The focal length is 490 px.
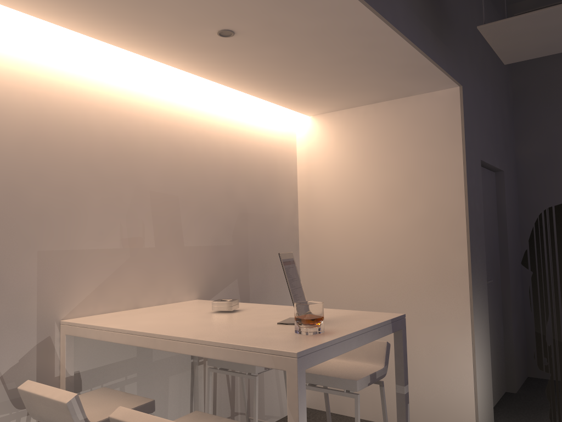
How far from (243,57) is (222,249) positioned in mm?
1384

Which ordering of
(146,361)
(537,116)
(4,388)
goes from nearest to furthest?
(4,388), (146,361), (537,116)

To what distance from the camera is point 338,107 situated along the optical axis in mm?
4141

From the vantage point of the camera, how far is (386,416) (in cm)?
277

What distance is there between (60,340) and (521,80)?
506cm

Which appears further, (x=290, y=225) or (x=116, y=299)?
(x=290, y=225)

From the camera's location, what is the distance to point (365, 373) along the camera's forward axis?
265 centimetres

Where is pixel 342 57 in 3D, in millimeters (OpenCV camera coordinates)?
(382, -948, 3009)

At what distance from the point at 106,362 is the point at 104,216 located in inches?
32.6

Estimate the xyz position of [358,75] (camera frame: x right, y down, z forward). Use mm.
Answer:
(534, -931, 3348)

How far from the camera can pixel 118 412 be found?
1.78 metres

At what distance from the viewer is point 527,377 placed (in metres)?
5.05

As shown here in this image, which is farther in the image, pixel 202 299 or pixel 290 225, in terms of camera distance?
pixel 290 225

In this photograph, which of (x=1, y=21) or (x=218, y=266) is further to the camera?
(x=218, y=266)

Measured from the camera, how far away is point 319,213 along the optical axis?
14.2ft

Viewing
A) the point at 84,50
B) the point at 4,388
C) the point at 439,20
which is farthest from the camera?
the point at 439,20

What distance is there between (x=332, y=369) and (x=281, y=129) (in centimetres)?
226

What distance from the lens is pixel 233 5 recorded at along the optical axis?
232 cm

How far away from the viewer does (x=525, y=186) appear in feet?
17.0

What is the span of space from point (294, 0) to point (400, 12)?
2.35 ft

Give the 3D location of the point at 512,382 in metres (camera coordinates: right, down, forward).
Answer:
(2.19, 1.61, 4.59)

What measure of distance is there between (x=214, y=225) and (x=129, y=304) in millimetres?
886

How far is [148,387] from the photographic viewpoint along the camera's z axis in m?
2.99
